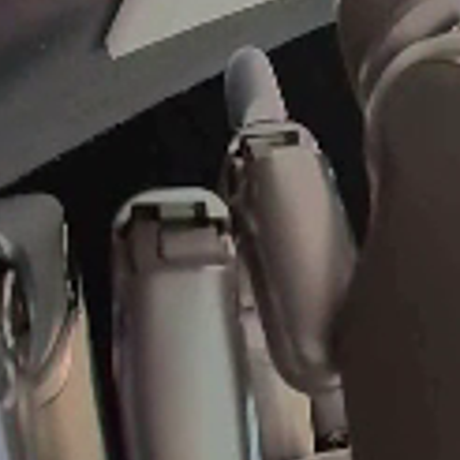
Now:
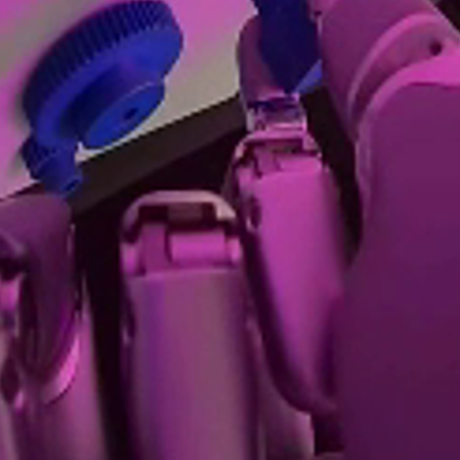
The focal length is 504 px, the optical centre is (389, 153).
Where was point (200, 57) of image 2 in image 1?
out of view
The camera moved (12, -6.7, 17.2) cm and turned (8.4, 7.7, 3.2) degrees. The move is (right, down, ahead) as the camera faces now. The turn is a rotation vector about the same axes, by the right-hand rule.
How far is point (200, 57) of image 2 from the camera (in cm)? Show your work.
Match in image 1: out of view, so can't triangulate
Depth by eye: about 24.3 cm
